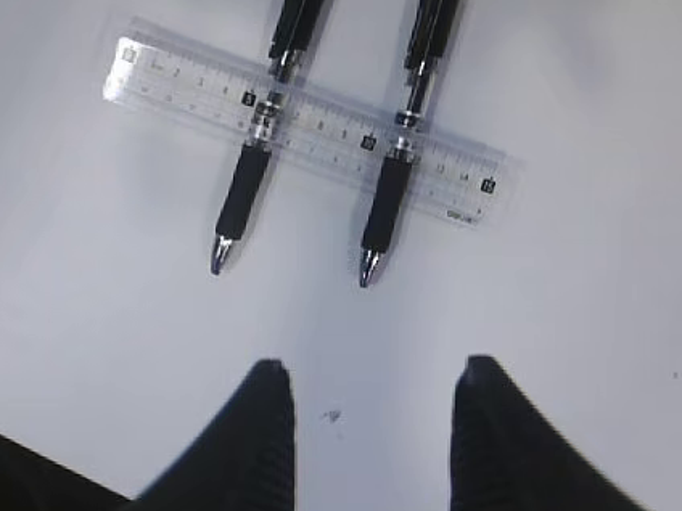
**Question:** Estimate the camera's range to the ruler located at (308, 121).
**Answer:** 311 millimeters.

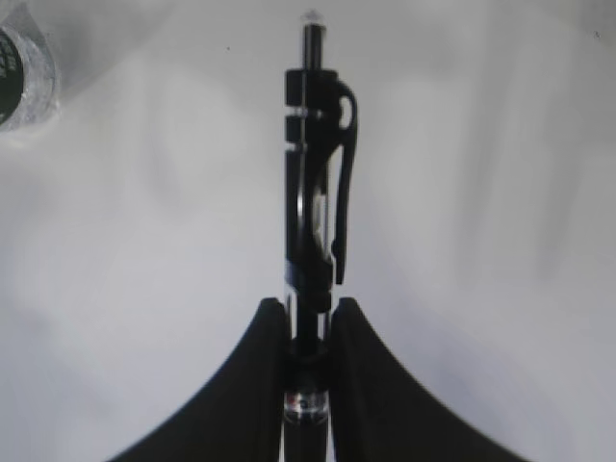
**Question:** Estimate the camera's range to the black pen located at (317, 184).
**Answer:** 101 millimeters.

